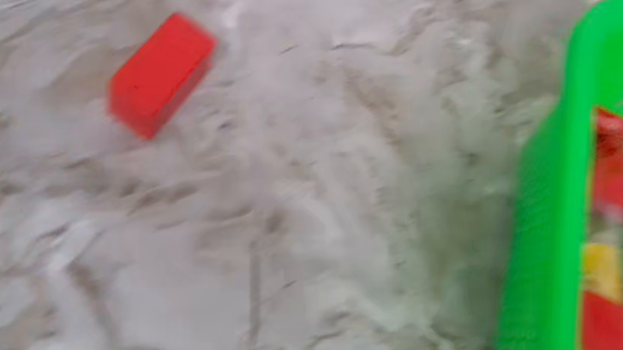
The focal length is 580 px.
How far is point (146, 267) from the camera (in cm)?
27.7
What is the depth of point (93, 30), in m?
0.322
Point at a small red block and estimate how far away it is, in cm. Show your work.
Pixel: (164, 70)
Edge pixels: (122, 121), (199, 26)
Span in pixels = sqrt((199 - 122)^2 + (121 - 26)^2) = 122 px
Actual span ≈ 6.2 cm
Distance from the camera = focal length * actual span / span in pixels = 580 * 6.2 / 122 = 29.5 cm
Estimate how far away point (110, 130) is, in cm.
30.1
